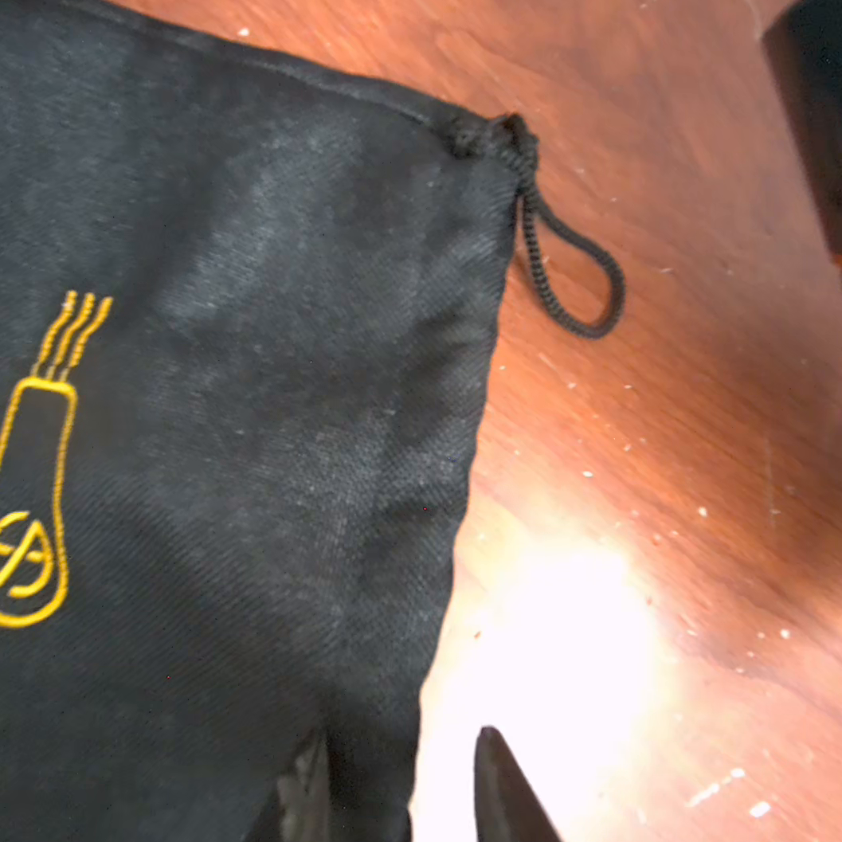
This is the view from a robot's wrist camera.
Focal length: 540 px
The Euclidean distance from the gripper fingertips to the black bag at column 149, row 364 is 8.6 centimeters.
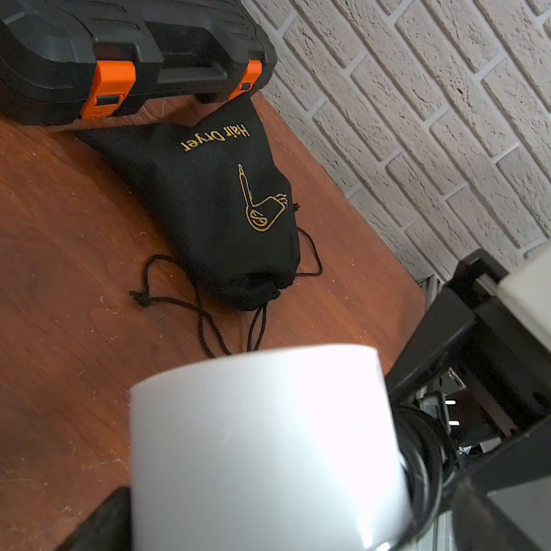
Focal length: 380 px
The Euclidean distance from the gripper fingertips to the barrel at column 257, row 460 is 3.3 centimeters.
